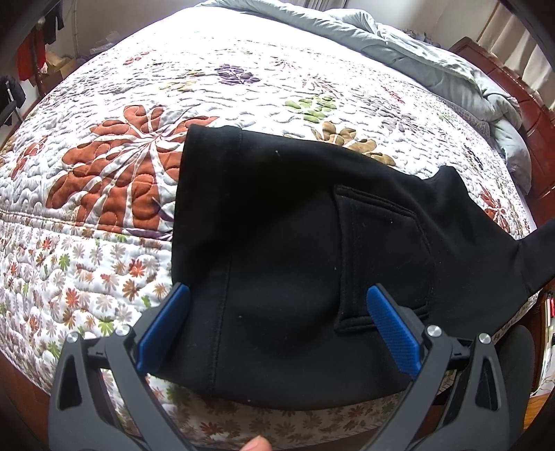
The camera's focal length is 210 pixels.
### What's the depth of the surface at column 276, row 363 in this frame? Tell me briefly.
In this image, the depth of the surface at column 276, row 363 is roughly 0.092m.

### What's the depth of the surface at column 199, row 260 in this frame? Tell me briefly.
In this image, the depth of the surface at column 199, row 260 is roughly 0.114m.

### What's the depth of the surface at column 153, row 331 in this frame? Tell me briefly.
In this image, the depth of the surface at column 153, row 331 is roughly 0.069m.

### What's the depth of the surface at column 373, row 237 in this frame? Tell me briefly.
In this image, the depth of the surface at column 373, row 237 is roughly 0.140m.

